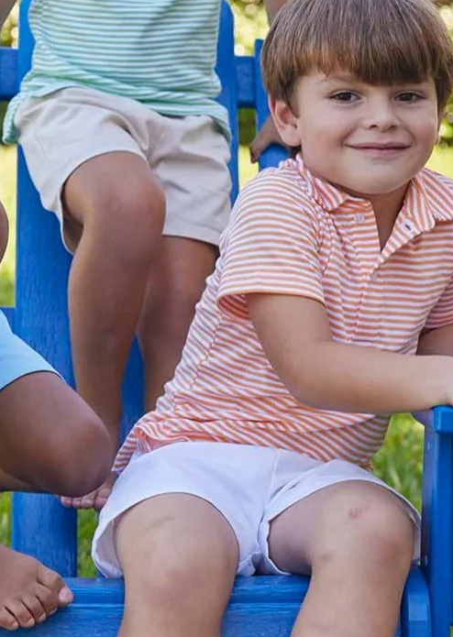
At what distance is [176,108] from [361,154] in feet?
2.55

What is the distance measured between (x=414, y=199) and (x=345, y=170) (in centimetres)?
12

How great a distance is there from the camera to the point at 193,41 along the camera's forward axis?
2.86 m

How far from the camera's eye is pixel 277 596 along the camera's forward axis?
6.39 ft

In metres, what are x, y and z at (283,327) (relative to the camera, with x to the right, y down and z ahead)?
(0.08, 0.01, 2.04)

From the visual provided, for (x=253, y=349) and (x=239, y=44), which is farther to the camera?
(x=239, y=44)

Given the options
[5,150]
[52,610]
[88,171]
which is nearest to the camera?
[52,610]

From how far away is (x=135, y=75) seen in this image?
110 inches

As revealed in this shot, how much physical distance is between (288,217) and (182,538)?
1.53ft

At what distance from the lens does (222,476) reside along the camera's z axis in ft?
6.88

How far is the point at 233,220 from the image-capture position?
7.13ft

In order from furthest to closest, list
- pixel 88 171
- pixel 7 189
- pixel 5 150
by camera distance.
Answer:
1. pixel 5 150
2. pixel 7 189
3. pixel 88 171

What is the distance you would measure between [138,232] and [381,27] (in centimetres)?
63

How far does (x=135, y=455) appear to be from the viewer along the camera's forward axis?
230 centimetres

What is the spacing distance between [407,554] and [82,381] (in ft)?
2.62

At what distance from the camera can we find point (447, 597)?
2.02m

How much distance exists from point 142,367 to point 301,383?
82 centimetres

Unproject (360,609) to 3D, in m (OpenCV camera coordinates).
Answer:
(0.16, 0.35, 1.90)

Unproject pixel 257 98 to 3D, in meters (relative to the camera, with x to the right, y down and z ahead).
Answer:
(0.06, -0.42, 2.96)

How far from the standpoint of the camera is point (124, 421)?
2.83 metres

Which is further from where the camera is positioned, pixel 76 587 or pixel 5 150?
pixel 5 150

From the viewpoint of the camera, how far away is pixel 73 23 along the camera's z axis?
279cm

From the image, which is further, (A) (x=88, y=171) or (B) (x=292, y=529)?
(A) (x=88, y=171)
